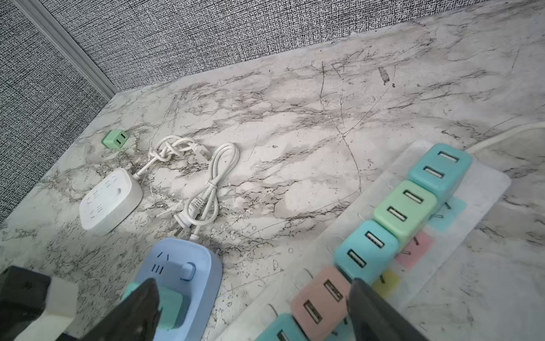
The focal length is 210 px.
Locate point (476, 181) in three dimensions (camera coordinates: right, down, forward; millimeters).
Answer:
(180, 10, 204)

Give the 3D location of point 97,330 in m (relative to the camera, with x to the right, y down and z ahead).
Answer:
(-0.054, 0.046, 0.061)

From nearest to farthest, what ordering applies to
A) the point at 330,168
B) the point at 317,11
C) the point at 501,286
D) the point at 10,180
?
the point at 501,286 → the point at 330,168 → the point at 317,11 → the point at 10,180

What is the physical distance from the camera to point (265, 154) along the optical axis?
0.345 m

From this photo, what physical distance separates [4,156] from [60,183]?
0.524 ft

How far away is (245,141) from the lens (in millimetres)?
378

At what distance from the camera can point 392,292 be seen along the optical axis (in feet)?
0.566

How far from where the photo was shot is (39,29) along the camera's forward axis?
0.576 meters

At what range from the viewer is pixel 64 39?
61.3cm

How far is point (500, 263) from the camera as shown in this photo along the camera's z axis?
191 mm

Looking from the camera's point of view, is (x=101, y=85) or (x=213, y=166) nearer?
(x=213, y=166)

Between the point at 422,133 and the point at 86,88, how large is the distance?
3.044 ft

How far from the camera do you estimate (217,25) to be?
1.692 ft

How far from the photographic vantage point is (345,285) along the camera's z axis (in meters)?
0.141

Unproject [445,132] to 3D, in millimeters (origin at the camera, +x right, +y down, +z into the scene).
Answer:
(209, -43, 276)

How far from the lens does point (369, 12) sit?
0.444 m

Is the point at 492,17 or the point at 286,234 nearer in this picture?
the point at 286,234

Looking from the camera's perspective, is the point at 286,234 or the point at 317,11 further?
the point at 317,11

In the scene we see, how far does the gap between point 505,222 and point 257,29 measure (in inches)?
20.70

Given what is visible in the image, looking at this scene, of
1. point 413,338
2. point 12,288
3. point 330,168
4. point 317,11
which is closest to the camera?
point 413,338

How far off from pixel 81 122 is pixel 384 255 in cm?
89.3

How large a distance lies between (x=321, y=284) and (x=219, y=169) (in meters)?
0.259

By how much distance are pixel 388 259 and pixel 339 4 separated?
0.476m
